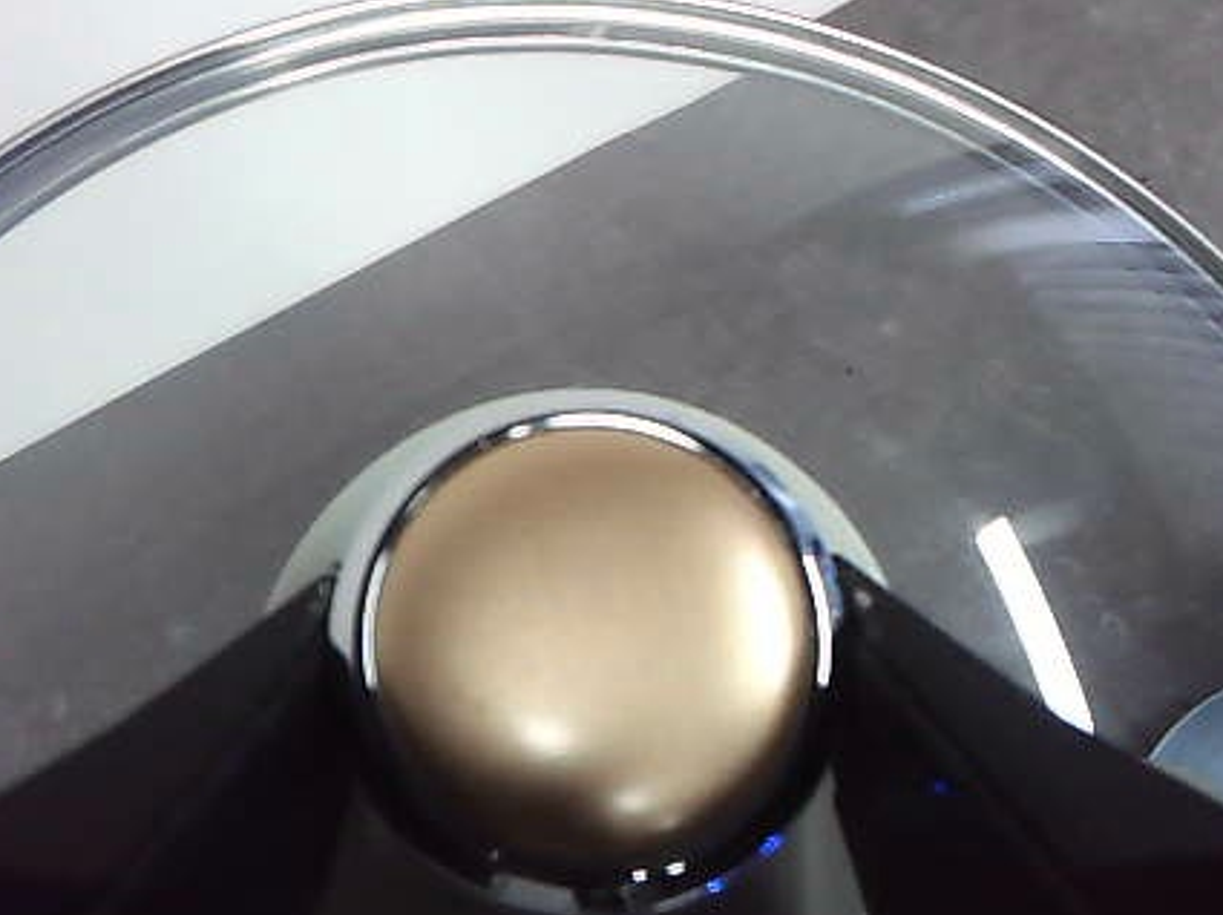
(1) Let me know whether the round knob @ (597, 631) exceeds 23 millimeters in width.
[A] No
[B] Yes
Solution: [B] Yes
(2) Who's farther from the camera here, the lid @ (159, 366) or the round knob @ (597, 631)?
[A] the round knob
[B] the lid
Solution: [B] the lid
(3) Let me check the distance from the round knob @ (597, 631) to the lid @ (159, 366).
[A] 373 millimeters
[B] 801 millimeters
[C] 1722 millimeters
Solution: [B] 801 millimeters
